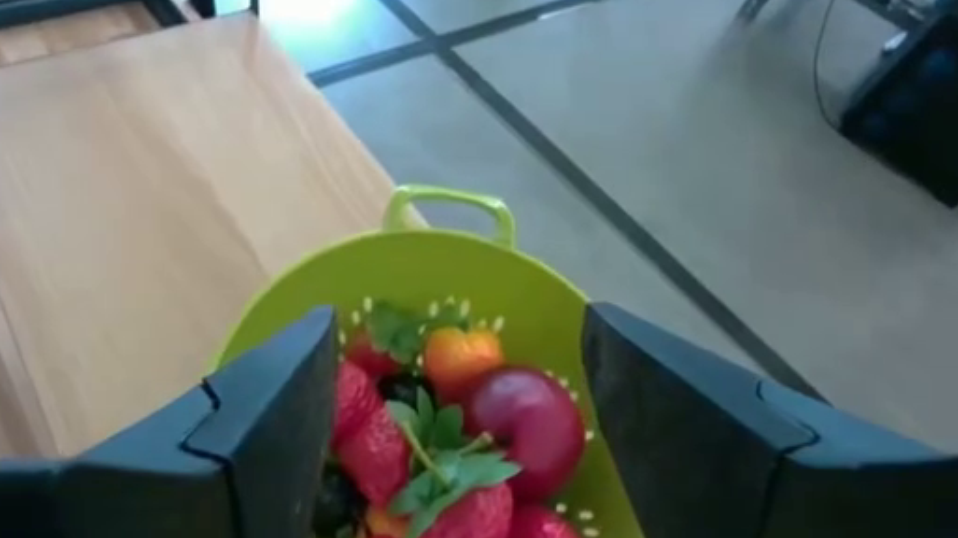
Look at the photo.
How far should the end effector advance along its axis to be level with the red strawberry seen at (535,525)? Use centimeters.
4.5 centimeters
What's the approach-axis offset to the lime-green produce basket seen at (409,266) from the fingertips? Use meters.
0.127 meters
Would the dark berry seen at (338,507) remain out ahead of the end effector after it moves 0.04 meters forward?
yes
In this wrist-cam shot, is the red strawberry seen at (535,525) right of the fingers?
yes
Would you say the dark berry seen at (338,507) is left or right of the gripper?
left
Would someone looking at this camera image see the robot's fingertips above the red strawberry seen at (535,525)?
yes
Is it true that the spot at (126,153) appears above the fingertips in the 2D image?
yes
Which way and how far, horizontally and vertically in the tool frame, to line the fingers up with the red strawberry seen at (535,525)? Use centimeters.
2.6 centimeters to the right, then 9.0 centimeters down
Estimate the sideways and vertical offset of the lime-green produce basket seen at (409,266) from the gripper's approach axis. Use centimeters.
1.2 centimeters to the left, then 4.0 centimeters down
